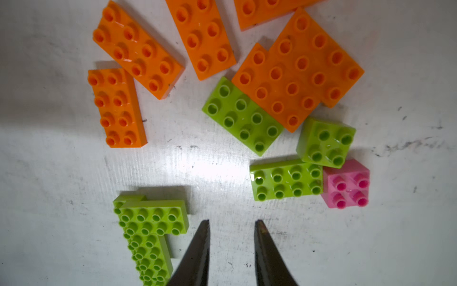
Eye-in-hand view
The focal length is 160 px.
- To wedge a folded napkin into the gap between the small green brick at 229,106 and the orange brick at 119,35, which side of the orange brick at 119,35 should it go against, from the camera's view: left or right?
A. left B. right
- B
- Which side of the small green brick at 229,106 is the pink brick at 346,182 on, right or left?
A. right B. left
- A
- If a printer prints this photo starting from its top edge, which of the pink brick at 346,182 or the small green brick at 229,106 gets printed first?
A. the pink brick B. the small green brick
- B
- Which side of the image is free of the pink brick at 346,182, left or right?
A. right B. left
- B
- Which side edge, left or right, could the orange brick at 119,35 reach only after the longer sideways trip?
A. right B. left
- A
